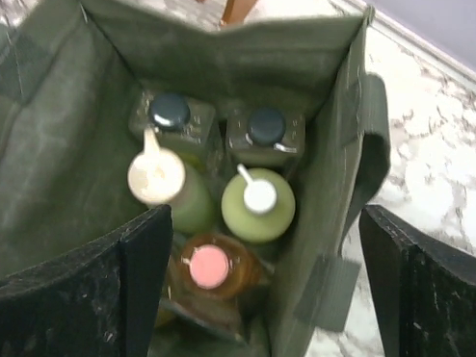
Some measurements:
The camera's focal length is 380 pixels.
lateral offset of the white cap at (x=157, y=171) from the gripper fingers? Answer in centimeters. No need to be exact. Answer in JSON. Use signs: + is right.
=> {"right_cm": -10}
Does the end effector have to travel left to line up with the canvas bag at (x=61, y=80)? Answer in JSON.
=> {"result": true}
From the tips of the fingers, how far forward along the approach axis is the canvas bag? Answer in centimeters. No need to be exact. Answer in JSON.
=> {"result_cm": 13}
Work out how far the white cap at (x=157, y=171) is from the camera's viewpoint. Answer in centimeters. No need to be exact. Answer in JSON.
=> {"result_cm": 32}
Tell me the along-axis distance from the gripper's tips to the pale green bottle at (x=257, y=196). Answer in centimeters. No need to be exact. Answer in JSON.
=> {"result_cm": 11}
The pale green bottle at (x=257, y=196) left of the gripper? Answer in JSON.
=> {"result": true}
